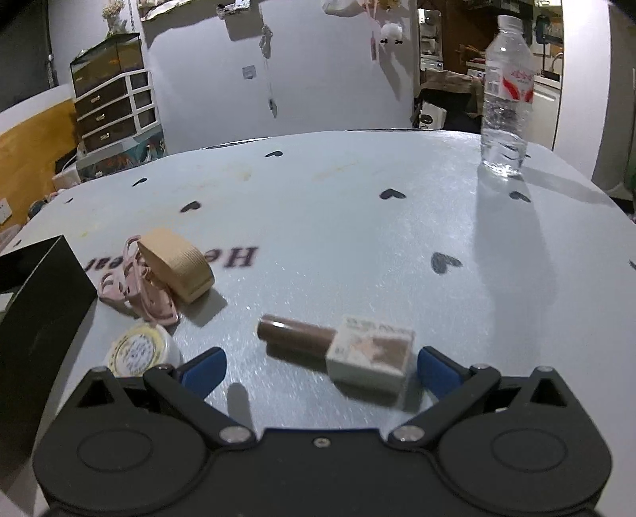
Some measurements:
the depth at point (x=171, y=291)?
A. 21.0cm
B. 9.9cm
A

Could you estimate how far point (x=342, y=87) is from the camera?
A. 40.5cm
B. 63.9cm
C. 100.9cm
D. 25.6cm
C

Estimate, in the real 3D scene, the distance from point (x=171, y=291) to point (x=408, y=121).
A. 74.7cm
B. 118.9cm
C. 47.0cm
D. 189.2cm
B

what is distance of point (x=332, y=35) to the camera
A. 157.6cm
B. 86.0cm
B

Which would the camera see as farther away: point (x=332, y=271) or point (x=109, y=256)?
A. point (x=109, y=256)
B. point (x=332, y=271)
A

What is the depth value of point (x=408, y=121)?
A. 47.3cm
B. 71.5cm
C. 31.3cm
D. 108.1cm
D

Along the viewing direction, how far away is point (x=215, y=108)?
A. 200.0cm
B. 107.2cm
B

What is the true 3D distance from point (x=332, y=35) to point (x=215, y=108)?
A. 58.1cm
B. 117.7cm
A

